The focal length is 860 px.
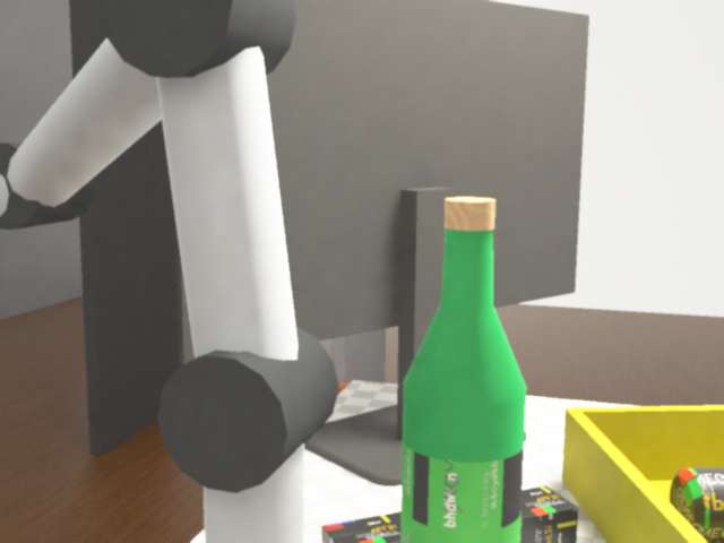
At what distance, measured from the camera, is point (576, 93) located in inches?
41.23

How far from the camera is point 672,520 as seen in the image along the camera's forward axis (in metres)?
0.597

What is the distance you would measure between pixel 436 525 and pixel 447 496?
0.021 meters

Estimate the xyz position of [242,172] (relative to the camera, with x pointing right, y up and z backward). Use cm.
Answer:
(-6.0, 5.0, -43.5)

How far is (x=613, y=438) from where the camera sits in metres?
0.832

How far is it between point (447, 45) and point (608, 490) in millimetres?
472

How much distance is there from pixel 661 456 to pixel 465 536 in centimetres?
40.2

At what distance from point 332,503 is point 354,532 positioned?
0.135 m

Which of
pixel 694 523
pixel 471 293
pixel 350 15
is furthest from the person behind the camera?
pixel 350 15

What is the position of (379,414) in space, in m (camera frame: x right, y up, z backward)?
(0.021, -0.168, -1.007)

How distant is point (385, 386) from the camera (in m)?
1.150

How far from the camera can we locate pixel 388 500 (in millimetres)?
800

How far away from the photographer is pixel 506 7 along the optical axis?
949 mm

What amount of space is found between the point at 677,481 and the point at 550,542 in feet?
0.404

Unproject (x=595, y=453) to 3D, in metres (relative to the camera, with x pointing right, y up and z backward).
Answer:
(0.204, -0.158, -0.749)

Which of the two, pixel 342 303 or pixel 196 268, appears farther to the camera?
pixel 342 303

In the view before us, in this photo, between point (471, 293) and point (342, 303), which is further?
point (342, 303)

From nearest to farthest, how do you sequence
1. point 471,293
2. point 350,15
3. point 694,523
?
point 471,293 → point 694,523 → point 350,15

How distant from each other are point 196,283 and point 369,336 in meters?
2.255

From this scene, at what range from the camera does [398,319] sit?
90.6cm

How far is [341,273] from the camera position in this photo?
0.850 metres

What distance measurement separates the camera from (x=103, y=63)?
0.497m
